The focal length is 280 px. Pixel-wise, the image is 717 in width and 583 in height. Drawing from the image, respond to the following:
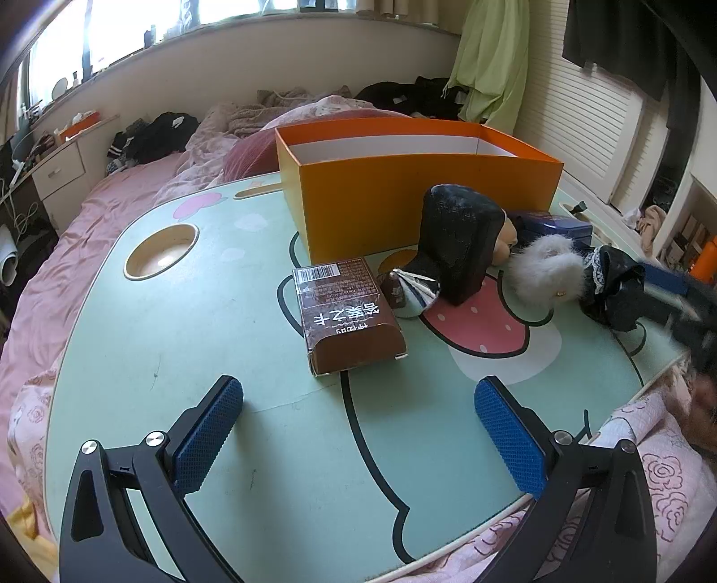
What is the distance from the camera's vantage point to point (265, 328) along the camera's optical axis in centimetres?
14.0

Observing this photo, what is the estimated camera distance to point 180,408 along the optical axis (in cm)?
10.6

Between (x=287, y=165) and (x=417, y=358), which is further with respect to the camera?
(x=287, y=165)

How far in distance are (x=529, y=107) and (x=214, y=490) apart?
134.9 cm

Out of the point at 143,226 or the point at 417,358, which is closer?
the point at 417,358

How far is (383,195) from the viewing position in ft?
0.52

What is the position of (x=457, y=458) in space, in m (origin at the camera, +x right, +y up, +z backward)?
(0.041, -0.064, -0.094)

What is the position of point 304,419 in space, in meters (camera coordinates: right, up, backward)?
(-0.022, -0.050, -0.107)

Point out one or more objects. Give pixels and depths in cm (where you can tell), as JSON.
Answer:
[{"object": "brown box", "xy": [345, 314], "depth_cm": 12.0}, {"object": "orange box", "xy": [417, 196]}]

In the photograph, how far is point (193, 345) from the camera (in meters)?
0.13

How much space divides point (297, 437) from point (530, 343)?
12.9 cm

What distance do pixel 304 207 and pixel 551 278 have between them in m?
0.15

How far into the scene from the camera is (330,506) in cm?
8.2

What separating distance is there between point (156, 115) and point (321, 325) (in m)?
1.54

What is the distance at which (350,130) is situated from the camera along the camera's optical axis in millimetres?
228

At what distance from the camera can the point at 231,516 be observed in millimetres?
75

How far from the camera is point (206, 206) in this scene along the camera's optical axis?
0.24 m

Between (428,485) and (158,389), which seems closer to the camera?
(428,485)
